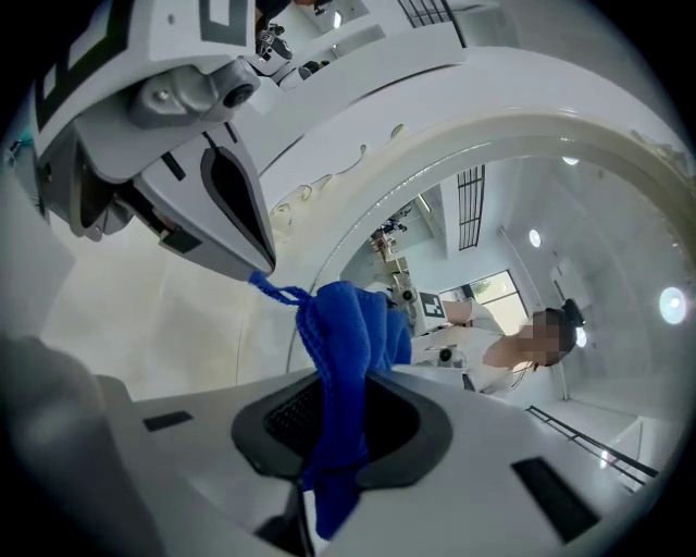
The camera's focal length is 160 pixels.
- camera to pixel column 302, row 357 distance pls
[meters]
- 0.176 m
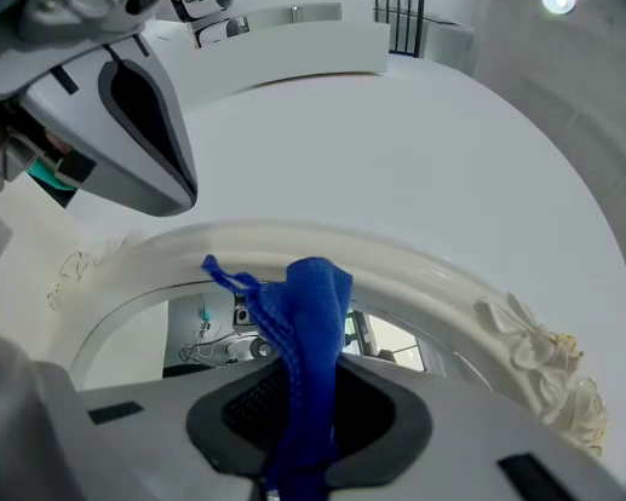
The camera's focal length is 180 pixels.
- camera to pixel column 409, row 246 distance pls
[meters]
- 0.125 m
